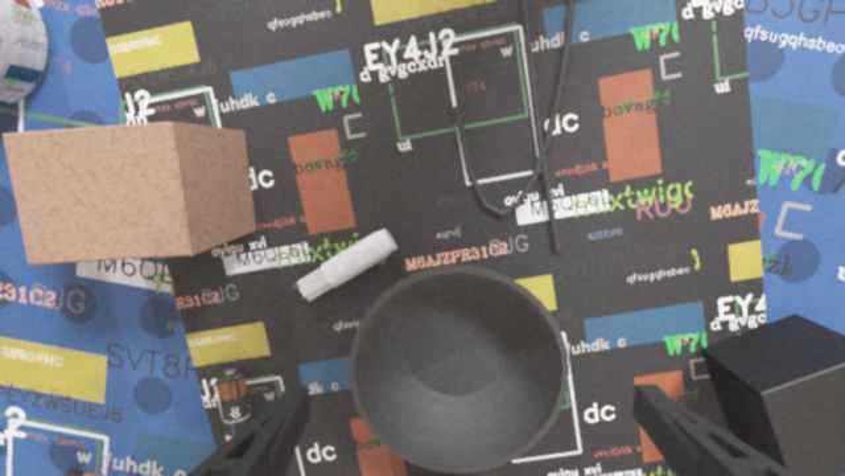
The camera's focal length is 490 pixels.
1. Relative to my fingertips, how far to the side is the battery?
That's 0.115 m left.
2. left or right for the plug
For the plug, it's left.
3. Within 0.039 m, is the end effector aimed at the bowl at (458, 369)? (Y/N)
N
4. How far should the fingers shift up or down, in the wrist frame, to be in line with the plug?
Jog 0.006 m up.
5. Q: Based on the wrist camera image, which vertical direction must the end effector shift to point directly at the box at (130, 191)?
Nudge it up.
